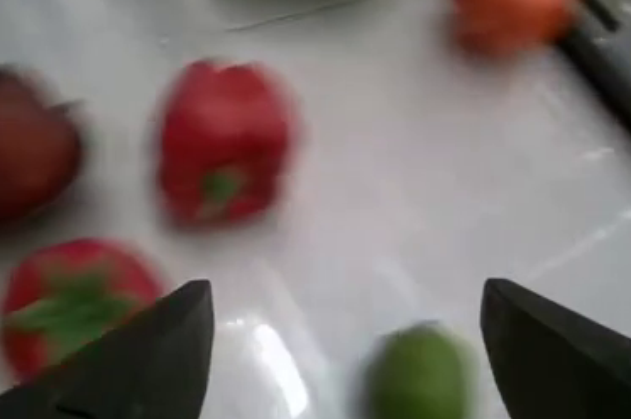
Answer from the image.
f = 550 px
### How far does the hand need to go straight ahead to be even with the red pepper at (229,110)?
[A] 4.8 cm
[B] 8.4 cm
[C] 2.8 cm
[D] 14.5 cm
[D] 14.5 cm

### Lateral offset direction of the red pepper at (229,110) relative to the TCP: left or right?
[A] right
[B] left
[B] left

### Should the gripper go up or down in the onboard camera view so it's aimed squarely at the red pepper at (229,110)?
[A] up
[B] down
[A] up

